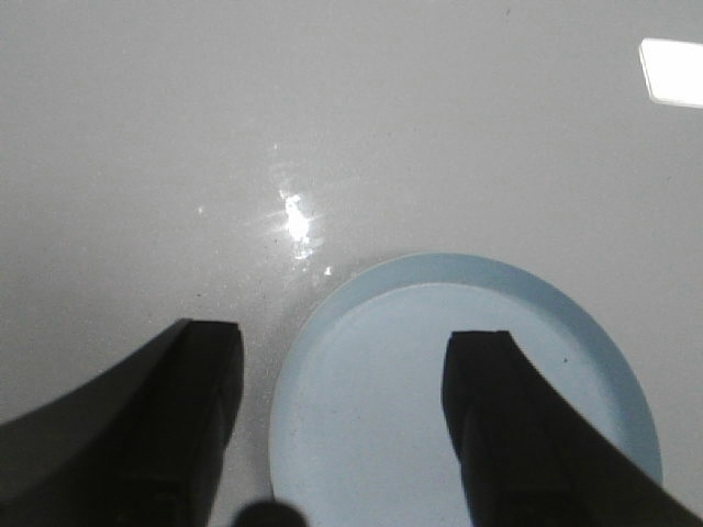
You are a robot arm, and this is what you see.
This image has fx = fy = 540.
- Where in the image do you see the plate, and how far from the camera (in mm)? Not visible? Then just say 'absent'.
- x=397, y=373, 281 mm
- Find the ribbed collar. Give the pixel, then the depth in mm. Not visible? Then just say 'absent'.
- absent
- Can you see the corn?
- No
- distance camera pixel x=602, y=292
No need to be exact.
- 311 mm
